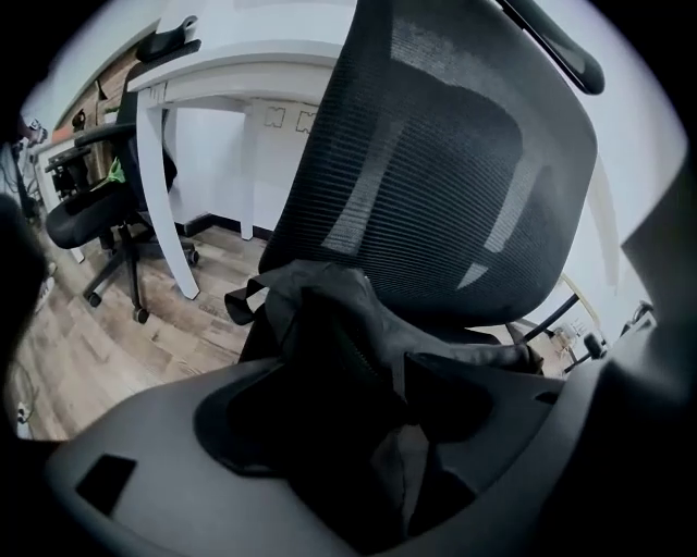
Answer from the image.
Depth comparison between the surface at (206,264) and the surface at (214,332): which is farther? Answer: The surface at (206,264).
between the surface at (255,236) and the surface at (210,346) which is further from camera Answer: The surface at (255,236).
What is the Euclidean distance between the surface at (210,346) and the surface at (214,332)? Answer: 0.06 meters.
